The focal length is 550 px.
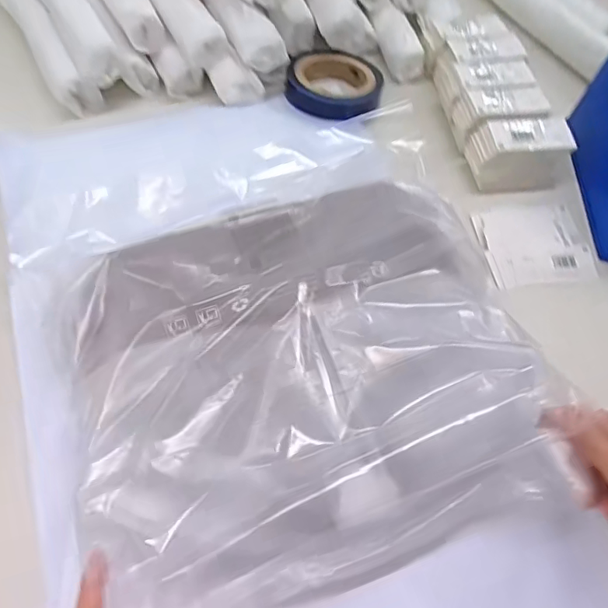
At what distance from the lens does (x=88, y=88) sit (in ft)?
1.981

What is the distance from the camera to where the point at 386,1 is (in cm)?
70.1

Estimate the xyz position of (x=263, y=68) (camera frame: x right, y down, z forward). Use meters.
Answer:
(-0.046, -0.263, 0.611)

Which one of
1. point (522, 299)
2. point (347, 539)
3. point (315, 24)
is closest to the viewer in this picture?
point (347, 539)

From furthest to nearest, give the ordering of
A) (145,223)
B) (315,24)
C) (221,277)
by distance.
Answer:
(315,24) → (145,223) → (221,277)

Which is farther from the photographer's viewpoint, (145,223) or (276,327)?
(145,223)

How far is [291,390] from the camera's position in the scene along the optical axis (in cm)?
37.2

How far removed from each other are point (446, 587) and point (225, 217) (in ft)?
1.055

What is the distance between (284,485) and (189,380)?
0.302 ft

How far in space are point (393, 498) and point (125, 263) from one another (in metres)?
0.254

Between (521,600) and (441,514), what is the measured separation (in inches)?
3.48

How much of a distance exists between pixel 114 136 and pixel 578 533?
563mm

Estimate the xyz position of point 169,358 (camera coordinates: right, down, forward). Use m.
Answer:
(-0.090, 0.037, 0.366)

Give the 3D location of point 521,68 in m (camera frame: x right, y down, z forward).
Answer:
(0.247, -0.268, 0.622)

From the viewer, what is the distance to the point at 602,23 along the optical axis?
70.4 centimetres

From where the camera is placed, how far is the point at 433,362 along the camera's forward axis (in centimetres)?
38.6

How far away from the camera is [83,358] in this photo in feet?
1.280

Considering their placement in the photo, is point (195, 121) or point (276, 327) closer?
point (276, 327)

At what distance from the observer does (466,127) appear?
59.7 cm

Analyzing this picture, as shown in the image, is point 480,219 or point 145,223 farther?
point 480,219

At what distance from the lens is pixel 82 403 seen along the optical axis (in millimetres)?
387

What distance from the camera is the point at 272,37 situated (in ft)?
1.950

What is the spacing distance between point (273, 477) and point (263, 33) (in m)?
0.468
